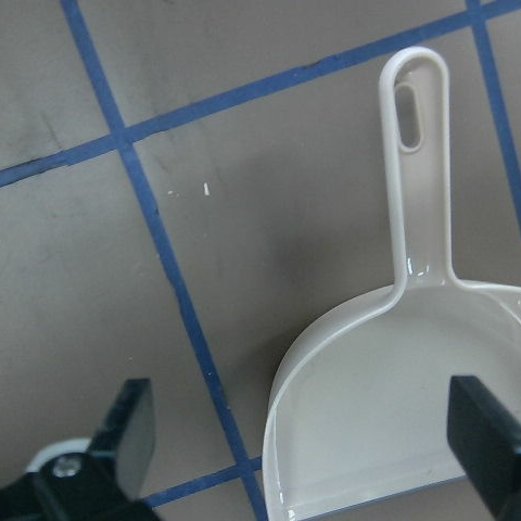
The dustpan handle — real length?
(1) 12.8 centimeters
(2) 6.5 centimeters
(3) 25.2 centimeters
(1) 12.8 centimeters
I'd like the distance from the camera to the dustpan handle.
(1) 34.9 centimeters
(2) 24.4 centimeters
(2) 24.4 centimeters
